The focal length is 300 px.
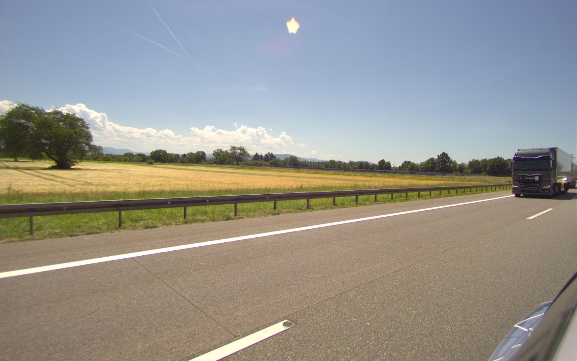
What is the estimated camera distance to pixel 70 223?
332 inches

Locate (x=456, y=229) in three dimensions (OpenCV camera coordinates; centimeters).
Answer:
(482, 141, 837)

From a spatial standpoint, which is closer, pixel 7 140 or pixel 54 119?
pixel 7 140

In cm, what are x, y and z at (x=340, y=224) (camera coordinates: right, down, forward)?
(167, 139, 901)

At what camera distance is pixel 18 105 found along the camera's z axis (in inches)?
2273

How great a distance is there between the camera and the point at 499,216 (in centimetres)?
1100

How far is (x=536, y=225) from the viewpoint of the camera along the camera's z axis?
900cm

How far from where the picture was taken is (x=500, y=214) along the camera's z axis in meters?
11.8

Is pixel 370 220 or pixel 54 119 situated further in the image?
pixel 54 119

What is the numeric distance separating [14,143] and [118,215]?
215 feet

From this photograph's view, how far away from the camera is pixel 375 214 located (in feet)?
37.2

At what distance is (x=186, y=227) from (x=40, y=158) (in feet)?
220

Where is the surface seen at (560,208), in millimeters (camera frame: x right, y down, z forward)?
(13249, 1423, 14299)

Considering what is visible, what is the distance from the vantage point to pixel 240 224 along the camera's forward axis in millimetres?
9019

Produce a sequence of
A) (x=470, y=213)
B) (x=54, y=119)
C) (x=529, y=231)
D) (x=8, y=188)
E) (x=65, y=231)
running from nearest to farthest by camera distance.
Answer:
(x=65, y=231) < (x=529, y=231) < (x=470, y=213) < (x=8, y=188) < (x=54, y=119)

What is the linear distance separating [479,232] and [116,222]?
412 inches

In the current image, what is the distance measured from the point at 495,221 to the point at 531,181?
18.6 metres

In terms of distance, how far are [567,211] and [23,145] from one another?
258 feet

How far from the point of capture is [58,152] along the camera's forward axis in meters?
58.6

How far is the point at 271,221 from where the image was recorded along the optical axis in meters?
9.62

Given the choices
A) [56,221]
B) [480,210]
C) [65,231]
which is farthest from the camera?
[480,210]

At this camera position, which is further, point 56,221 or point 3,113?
point 3,113

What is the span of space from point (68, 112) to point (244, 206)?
7085cm
